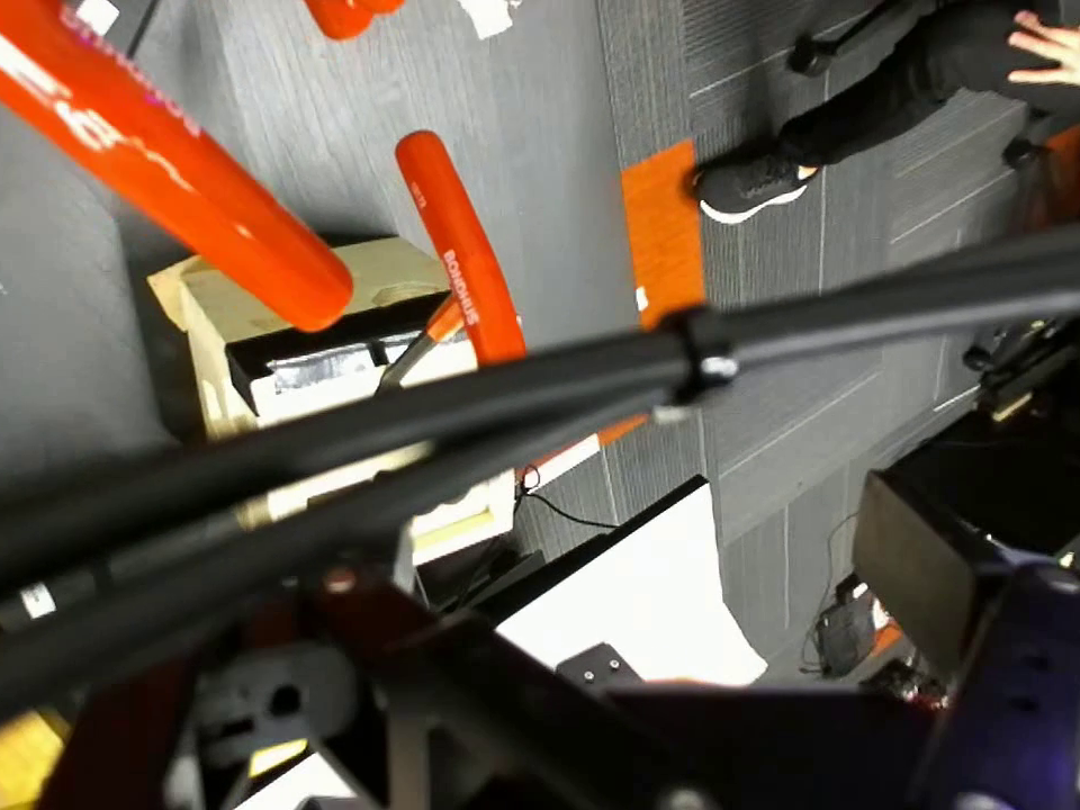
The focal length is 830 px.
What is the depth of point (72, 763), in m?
0.082
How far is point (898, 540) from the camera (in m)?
0.144
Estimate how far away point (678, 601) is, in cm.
109.0
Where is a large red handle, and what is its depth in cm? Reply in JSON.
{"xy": [18, 43], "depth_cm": 12.7}
